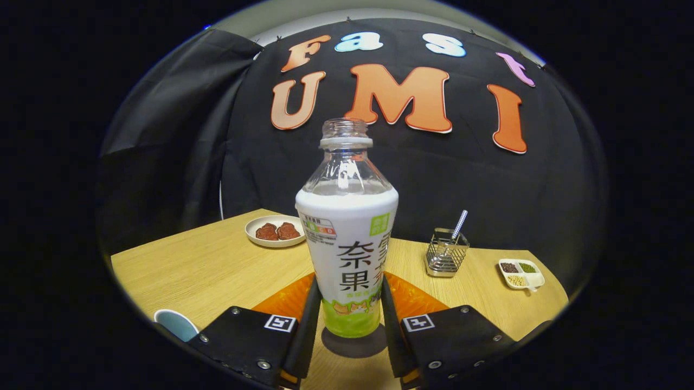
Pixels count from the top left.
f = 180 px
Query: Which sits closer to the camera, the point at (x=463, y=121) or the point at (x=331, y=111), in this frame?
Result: The point at (x=463, y=121) is closest.
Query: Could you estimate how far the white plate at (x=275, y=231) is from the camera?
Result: It's roughly 0.470 meters from the lens.
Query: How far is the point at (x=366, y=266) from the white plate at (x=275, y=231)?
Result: 0.444 meters or so.
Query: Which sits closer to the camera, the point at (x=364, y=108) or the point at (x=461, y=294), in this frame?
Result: The point at (x=461, y=294) is closer to the camera.
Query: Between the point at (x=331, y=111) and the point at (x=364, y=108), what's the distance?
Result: 0.121 meters
